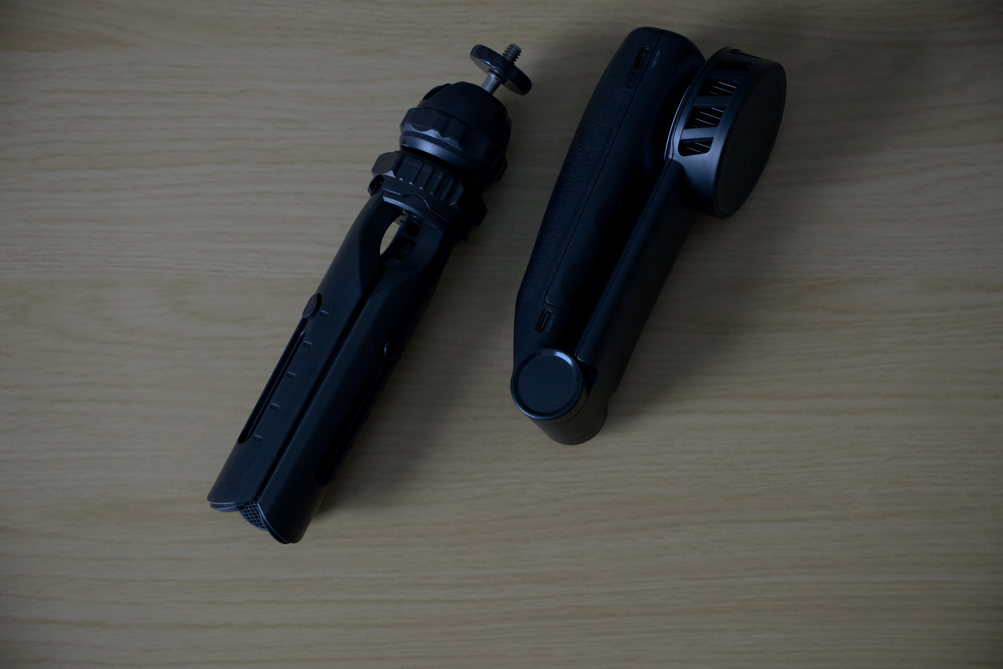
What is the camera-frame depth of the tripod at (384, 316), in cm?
55.9
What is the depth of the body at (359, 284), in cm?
55.9
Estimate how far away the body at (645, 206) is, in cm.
56.3
